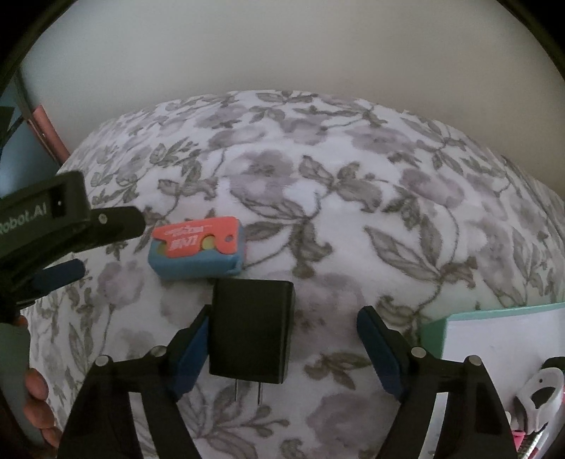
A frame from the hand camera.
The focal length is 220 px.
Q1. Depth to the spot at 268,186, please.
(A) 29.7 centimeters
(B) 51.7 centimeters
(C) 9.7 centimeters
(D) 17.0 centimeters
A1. D

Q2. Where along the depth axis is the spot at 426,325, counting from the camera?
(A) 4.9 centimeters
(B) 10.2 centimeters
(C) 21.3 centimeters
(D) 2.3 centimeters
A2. B

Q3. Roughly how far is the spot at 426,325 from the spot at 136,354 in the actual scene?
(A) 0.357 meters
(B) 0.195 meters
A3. B

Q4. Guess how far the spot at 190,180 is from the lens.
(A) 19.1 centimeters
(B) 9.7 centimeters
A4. A

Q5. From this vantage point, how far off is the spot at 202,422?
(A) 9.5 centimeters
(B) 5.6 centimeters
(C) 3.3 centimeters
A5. A

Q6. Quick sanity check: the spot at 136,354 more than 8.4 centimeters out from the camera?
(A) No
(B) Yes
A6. B

